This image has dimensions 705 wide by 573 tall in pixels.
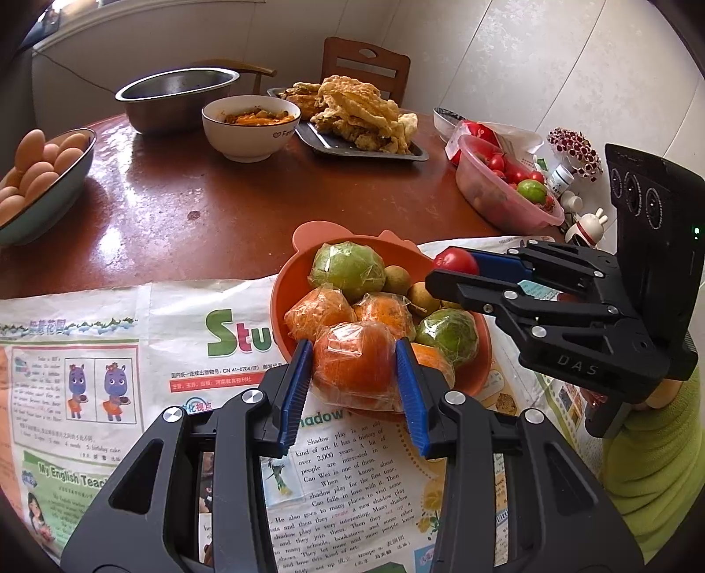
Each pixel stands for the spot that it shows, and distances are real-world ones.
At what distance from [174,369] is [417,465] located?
160mm

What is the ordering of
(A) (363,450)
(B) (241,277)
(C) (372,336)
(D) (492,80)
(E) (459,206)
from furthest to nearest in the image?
(D) (492,80)
(E) (459,206)
(B) (241,277)
(A) (363,450)
(C) (372,336)

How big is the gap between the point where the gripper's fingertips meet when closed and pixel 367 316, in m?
0.030

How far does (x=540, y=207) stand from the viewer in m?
0.309

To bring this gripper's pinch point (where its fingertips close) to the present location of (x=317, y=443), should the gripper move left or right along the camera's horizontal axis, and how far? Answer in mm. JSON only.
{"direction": "left", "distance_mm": 20}

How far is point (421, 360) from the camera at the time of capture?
0.431 feet

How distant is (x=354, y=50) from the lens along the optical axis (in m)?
0.769

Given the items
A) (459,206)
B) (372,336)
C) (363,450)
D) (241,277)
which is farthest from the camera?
(459,206)

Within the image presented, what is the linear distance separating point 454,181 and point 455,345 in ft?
1.092

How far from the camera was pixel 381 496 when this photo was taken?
12.3 centimetres

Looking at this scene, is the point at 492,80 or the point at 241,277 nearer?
the point at 241,277

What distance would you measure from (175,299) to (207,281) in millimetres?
27

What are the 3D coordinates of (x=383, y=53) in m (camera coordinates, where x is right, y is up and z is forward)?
(0.128, 0.947, 0.828)

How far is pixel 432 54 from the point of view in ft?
2.614

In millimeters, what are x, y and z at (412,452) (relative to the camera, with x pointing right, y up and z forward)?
(38, -108, 145)

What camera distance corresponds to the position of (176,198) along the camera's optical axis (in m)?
0.212

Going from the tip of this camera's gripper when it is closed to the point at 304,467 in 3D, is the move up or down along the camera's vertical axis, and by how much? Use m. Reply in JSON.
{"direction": "down", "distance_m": 0.067}

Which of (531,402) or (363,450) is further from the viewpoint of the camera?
(531,402)

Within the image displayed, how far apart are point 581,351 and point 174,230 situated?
10.84 inches

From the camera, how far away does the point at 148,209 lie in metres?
0.194

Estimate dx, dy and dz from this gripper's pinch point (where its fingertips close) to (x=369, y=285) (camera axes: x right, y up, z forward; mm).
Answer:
(11, 33, 38)

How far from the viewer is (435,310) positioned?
194 millimetres

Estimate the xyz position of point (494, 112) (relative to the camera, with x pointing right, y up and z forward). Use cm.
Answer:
(51.2, 61.0, 73.9)

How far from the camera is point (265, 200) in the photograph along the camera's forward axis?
0.243m

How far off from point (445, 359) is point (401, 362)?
0.143 ft

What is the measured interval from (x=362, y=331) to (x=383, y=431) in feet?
0.264

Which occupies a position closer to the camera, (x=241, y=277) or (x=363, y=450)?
(x=363, y=450)
